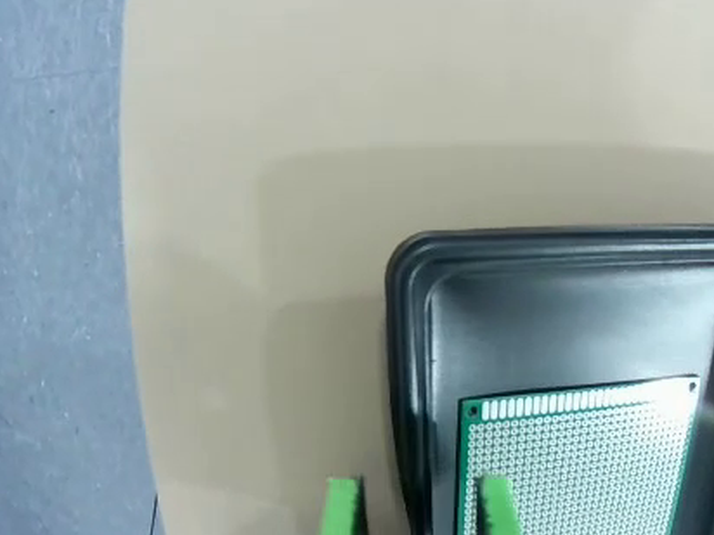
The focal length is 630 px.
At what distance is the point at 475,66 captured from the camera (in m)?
0.140

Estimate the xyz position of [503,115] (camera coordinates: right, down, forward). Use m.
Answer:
(0.034, -0.037, 0.143)

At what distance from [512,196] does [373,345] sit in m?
0.049

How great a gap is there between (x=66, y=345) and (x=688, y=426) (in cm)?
108.7

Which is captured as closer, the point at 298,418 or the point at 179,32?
the point at 179,32

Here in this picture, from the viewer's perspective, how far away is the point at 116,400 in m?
1.087

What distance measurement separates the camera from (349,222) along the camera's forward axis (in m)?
0.140

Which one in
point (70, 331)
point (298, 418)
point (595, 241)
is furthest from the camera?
point (70, 331)

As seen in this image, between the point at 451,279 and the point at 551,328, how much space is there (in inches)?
1.14

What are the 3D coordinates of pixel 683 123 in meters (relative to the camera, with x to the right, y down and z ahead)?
(0.089, -0.042, 0.154)

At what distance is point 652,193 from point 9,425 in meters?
1.222

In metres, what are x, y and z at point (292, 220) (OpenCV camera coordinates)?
(-0.014, -0.010, 0.138)

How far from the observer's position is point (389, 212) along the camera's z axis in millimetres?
142

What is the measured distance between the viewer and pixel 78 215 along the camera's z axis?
1.008 m

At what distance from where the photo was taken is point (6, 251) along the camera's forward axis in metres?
0.998

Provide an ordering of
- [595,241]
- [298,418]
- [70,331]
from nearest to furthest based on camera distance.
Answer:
[595,241], [298,418], [70,331]

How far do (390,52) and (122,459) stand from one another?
115.5 cm

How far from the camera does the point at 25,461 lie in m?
1.081

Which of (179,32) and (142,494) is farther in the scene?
(142,494)

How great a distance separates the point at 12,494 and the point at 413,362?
4.205 feet

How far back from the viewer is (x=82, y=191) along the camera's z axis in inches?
39.38

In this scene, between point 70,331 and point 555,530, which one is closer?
point 555,530

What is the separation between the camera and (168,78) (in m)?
0.127
